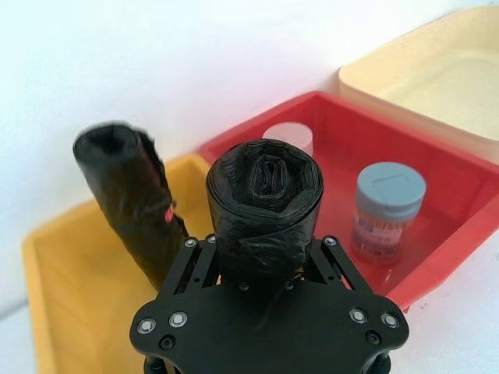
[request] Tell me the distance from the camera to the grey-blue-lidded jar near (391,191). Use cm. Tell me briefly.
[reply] It's 23.4 cm away.
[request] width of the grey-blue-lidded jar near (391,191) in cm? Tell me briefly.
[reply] About 4.4 cm.
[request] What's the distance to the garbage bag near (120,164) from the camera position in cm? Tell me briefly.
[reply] Maybe 17.7 cm.
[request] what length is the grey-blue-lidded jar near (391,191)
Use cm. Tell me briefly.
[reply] Probably 9.0 cm.
